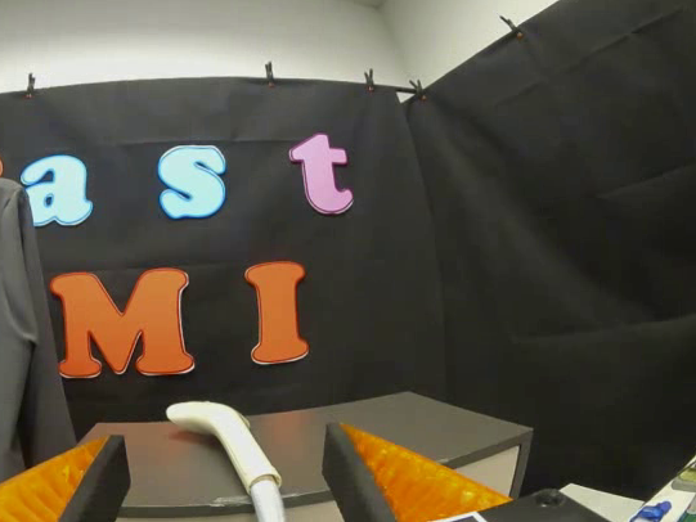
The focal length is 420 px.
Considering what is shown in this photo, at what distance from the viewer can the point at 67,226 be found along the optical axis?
38.16 inches

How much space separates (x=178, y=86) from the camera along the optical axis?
3.991 feet

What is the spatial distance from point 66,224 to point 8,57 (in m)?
1.571

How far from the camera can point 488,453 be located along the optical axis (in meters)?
0.413

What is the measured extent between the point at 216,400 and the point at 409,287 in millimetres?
725

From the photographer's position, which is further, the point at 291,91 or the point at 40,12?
the point at 40,12

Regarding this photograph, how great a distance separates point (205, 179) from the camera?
117.3cm

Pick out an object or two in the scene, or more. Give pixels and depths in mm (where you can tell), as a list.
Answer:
- white table (602,500)
- grey cabinet (416,430): 504 mm

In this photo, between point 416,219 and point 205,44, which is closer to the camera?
point 416,219

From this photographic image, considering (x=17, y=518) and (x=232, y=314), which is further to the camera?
(x=232, y=314)

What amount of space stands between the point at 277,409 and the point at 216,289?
449mm

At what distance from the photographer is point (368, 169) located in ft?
4.632

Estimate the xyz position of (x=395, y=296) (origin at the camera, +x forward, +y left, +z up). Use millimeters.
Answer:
(1357, -157, -128)

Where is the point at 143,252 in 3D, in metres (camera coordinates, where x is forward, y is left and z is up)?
(1.059, 0.557, 0.028)

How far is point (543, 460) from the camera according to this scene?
100.5 cm

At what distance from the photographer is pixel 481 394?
125.8cm

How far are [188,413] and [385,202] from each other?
3.522 ft

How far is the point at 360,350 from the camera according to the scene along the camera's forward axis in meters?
1.290
